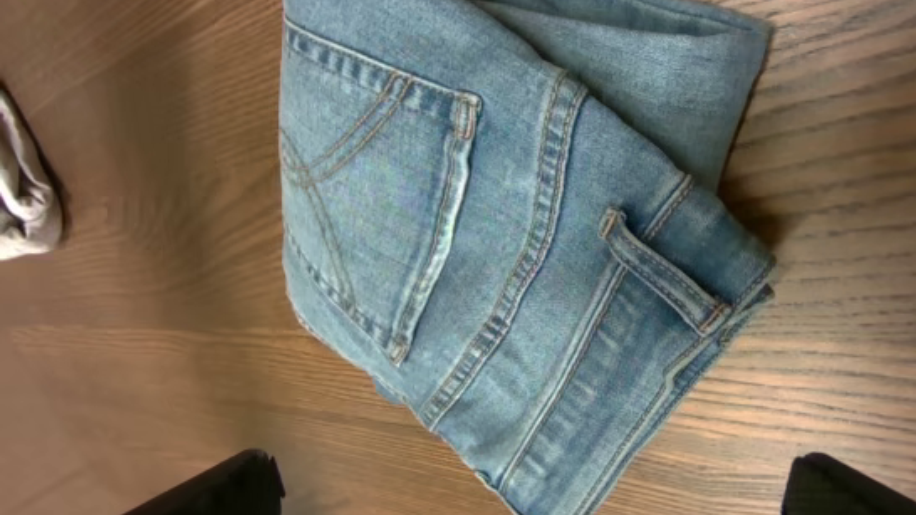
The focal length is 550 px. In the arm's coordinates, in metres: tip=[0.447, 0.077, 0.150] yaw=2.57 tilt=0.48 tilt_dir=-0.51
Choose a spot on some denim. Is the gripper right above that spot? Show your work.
Denim: pixel (527, 269)
Going straight down, the gripper lands at: (672, 274)
Gap right in the picture ≈ -0.059 m
Gap up in the picture ≈ -0.017 m
Picture right, in the arm's axes = (cos(yaw), sin(yaw)) = (cos(2.57), sin(2.57)) = (-0.841, 0.541)
Picture up, in the arm's axes = (-sin(yaw), cos(yaw)) = (-0.541, -0.841)
Move = gap right × picture right + gap up × picture up = -0.059 × (-0.841, 0.541) + (-0.017) × (-0.541, -0.841) = (0.059, -0.018) m
Goal = tip + move = (0.447, 0.077) + (0.059, -0.018) = (0.506, 0.059) m
Distance to move = √(0.059² + (-0.018)²) = 0.062 m
Lined up (within 0.02 m)? 0.062 ≥ 0.02, so no
